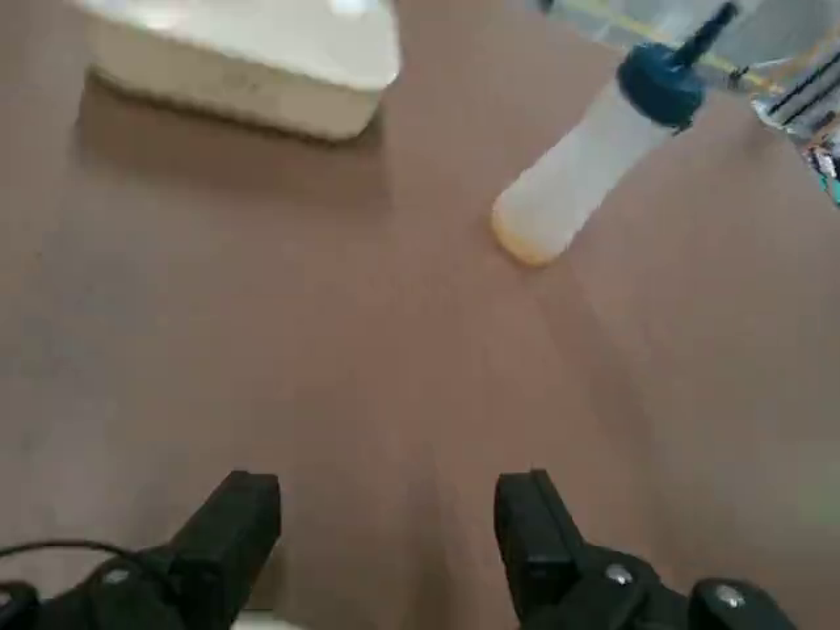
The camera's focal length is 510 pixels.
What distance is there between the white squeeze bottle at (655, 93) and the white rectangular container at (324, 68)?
20 cm

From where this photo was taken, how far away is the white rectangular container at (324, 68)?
32 cm

